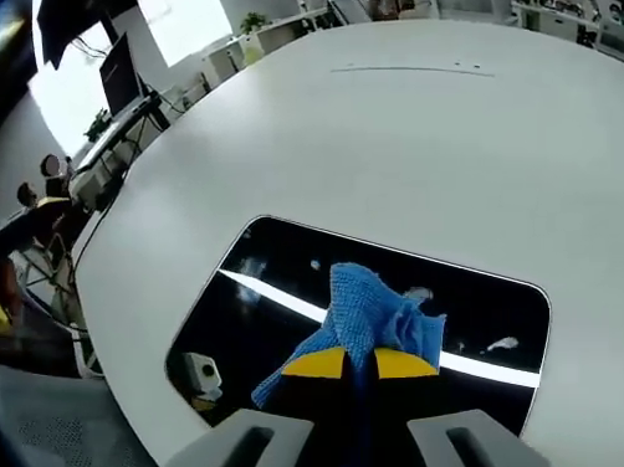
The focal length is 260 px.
[INFO] the spot at <460, 51> distance from viewpoint: 36cm.
[INFO] the blue cleaning cloth near <374, 309> distance from viewpoint: 10cm.
[INFO] the blue cleaning cloth near <374, 309> → the spot at <390, 132> length: 20cm.
